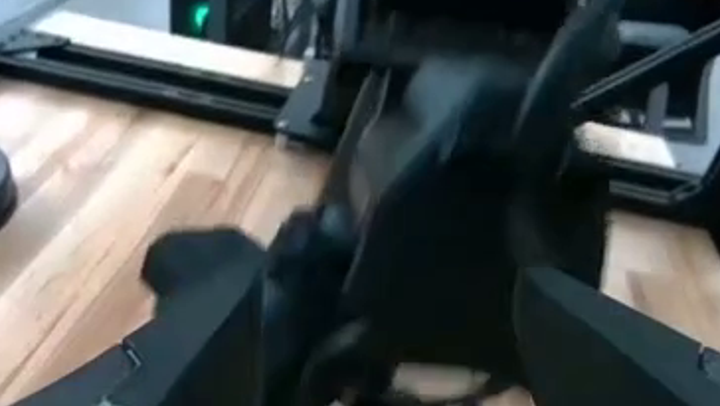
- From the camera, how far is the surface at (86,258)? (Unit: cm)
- 46.6 centimeters
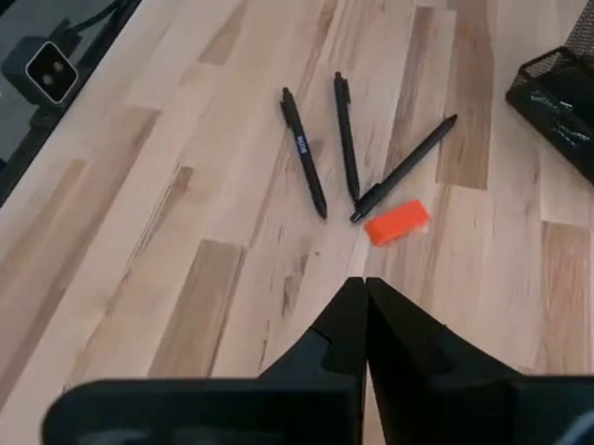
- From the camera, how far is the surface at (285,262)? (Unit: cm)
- 31.0 centimeters
